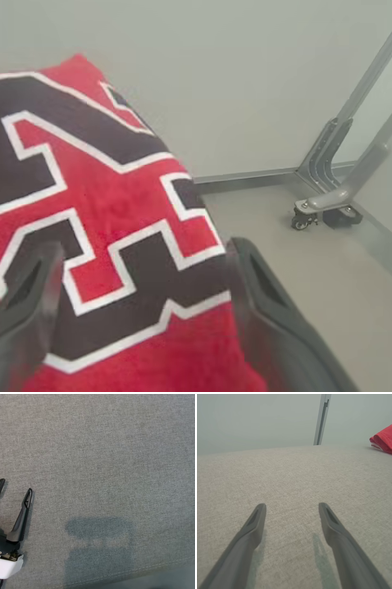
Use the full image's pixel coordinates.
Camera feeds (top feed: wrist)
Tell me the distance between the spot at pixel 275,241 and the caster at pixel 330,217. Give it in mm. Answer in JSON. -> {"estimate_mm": 220}
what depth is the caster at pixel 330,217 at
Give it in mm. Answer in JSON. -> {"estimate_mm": 1139}
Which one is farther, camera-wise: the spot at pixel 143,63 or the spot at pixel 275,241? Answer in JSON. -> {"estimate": "spot at pixel 275,241"}
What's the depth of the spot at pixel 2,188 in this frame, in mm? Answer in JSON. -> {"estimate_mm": 110}
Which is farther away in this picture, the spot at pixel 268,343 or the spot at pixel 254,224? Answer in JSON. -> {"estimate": "spot at pixel 254,224"}
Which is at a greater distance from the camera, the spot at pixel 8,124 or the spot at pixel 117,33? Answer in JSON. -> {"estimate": "spot at pixel 117,33"}
